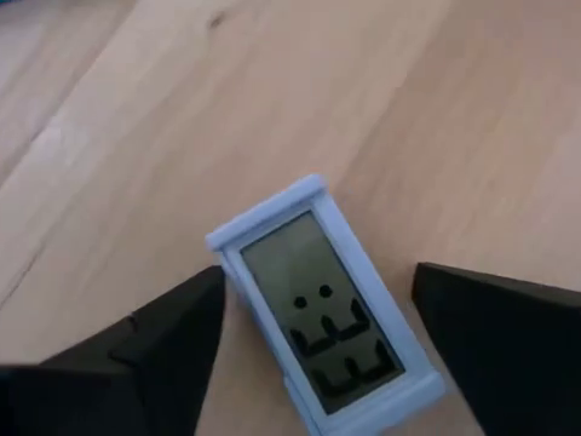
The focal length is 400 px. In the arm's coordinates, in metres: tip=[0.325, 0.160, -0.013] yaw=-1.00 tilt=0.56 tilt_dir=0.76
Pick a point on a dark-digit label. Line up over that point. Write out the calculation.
Dark-digit label: at (320, 316)
Going straight down, the gripper lands at: (326, 285)
Error right in the picture ≈ -0.001 m
Error up in the picture ≈ -0.008 m
Picture right, in the arm's axes = (cos(yaw), sin(yaw)) = (cos(-1.00), sin(-1.00)) = (0.540, -0.841)
Picture up, in the arm's axes = (-sin(yaw), cos(yaw)) = (0.841, 0.540)
Move = error right × picture right + error up × picture up = -0.001 × (0.540, -0.841) + (-0.008) × (0.841, 0.540) = (-0.007, -0.003) m
Goal = tip + move = (0.325, 0.160) + (-0.007, -0.003) = (0.318, 0.157) m
Length of the move = √((-0.007)² + (-0.003)²) = 0.008 m
Lined up already (within 0.02 m)? 0.008 < 0.02, so yes
